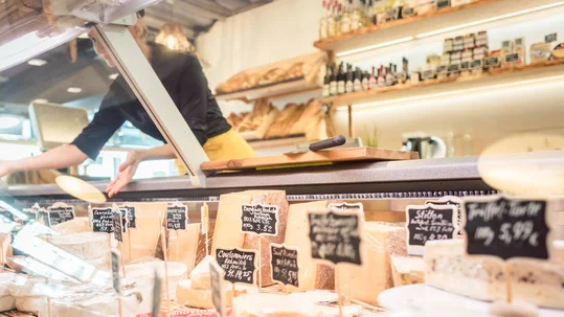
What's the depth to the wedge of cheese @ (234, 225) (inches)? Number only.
57.5
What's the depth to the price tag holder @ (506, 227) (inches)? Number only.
30.5
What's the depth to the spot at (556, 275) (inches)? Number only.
34.3
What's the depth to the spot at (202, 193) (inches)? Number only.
65.7
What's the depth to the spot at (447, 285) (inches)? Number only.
38.0
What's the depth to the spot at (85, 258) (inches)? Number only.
55.1
